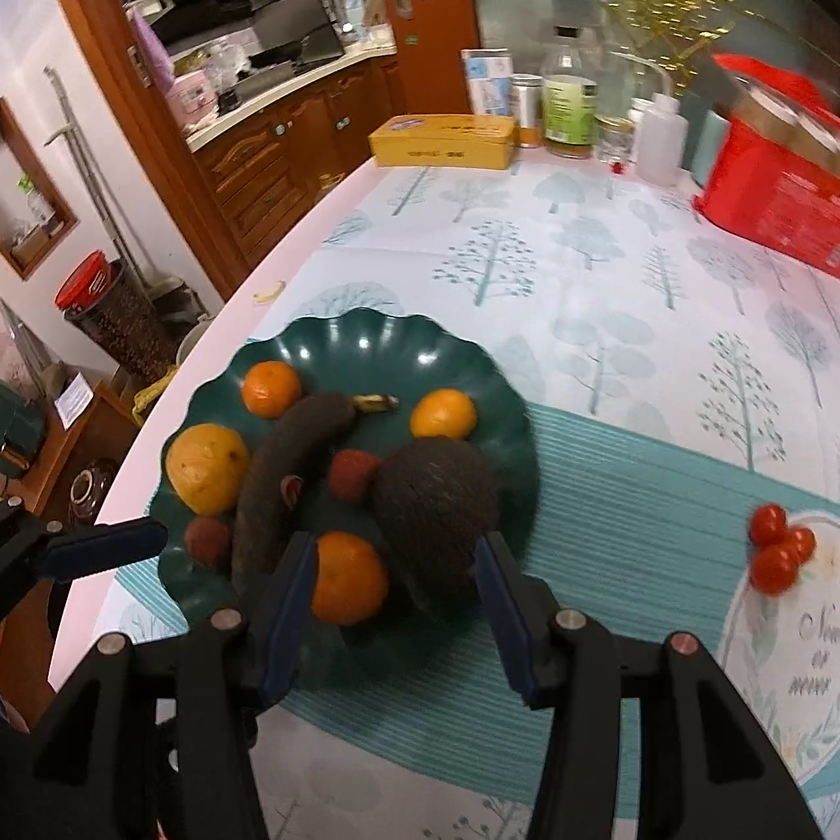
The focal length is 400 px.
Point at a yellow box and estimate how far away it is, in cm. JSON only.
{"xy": [411, 138], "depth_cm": 40.8}
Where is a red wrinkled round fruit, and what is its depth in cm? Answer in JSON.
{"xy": [353, 469], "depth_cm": 20.7}
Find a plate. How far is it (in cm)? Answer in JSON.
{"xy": [363, 350], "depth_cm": 27.2}
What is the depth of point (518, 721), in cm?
16.1
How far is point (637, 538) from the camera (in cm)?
19.4
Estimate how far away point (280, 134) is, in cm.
110.6
